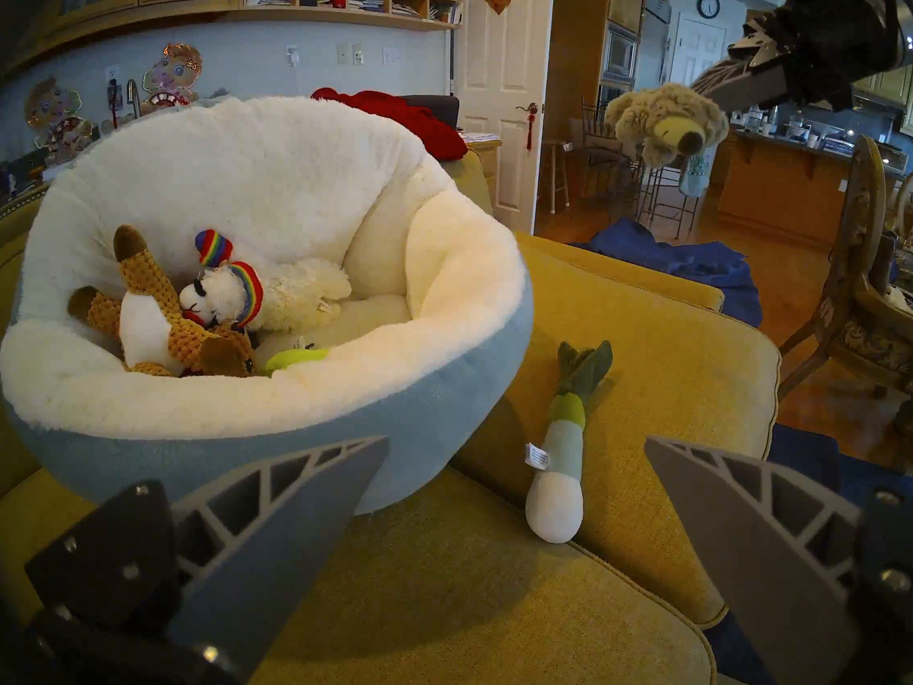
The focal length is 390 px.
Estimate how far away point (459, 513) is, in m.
0.360
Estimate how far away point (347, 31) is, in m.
1.898
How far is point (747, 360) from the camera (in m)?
0.619
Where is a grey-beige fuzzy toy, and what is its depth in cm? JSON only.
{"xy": [669, 120], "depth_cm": 27.1}
